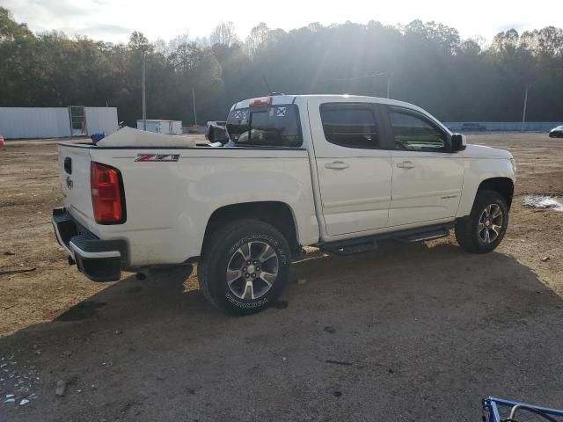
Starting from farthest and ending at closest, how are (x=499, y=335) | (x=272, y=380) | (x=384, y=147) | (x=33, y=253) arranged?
(x=33, y=253)
(x=384, y=147)
(x=499, y=335)
(x=272, y=380)

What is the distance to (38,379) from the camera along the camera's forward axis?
10.4 feet

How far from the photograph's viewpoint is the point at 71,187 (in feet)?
13.8

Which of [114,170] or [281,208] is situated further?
[281,208]

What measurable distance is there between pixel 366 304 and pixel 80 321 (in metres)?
2.62

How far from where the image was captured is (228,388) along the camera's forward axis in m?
3.12

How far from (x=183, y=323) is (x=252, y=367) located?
0.97 metres

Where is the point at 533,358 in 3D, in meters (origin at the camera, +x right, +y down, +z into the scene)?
(1.90, 1.11, 3.49)

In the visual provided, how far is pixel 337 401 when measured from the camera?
2.98m

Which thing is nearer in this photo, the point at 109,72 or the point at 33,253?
the point at 33,253

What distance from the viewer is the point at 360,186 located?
15.4 ft

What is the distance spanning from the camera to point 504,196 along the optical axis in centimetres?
629

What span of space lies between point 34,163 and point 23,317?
15.9m

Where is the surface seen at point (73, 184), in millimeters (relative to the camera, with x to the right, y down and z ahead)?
(-1848, -238, 4117)

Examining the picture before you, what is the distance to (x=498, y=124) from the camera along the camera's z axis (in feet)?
235

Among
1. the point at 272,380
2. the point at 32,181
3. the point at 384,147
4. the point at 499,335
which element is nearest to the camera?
the point at 272,380

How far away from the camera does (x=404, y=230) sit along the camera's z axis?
17.3ft

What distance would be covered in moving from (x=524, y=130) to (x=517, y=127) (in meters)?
1.56

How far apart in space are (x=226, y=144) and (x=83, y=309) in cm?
245

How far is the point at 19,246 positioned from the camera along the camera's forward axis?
20.5 feet

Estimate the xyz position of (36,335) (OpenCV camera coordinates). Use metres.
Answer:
(-2.01, 1.02, 3.79)

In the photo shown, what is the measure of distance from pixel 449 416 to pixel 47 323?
3.30m
